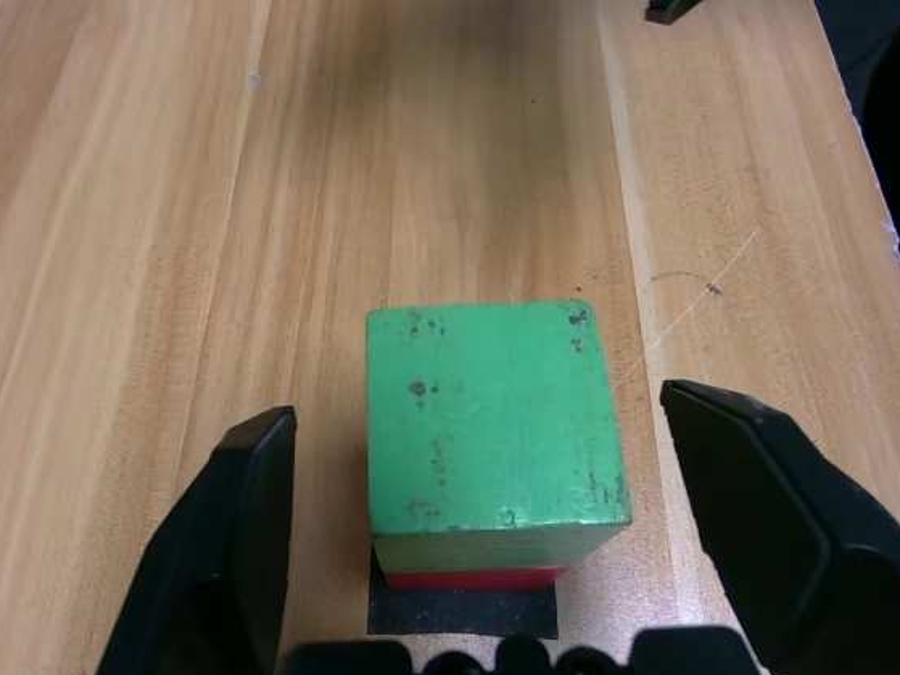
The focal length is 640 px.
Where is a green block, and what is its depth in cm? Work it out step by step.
Location: (493, 443)
Endpoints: (370, 441), (617, 431)
Apparent size = sqrt((617 - 370)^2 + (441 - 431)^2) = 247 px
Physical size: about 4.1 cm
Distance from the camera = focal length * physical size / apparent size = 640 * 4.1 / 247 = 10.6 cm
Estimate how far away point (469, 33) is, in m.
0.258
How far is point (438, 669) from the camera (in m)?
0.062
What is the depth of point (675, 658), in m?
0.061
